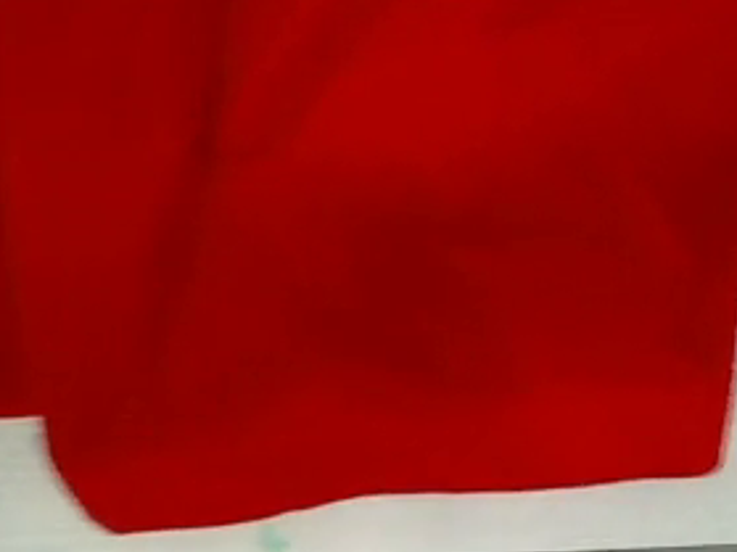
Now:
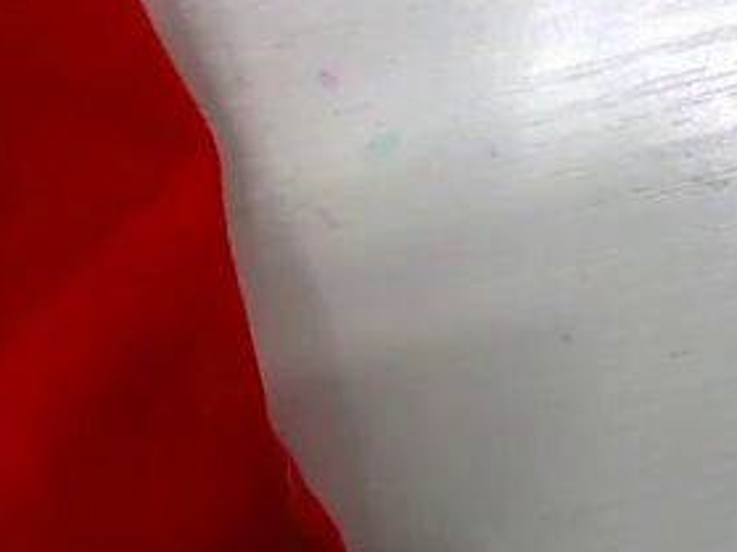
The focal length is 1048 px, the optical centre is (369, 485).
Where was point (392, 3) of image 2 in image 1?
out of view
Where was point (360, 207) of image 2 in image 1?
out of view
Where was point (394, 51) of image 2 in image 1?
out of view
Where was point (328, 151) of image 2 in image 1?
out of view
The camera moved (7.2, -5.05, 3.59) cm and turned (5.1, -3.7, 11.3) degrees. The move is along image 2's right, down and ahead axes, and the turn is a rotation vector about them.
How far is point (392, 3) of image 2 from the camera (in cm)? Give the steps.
Same point in image 1: out of view, so can't triangulate
Depth by eye ~ 11.2 cm
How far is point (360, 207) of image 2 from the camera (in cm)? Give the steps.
Same point in image 1: out of view, so can't triangulate
Depth by eye ~ 12.3 cm
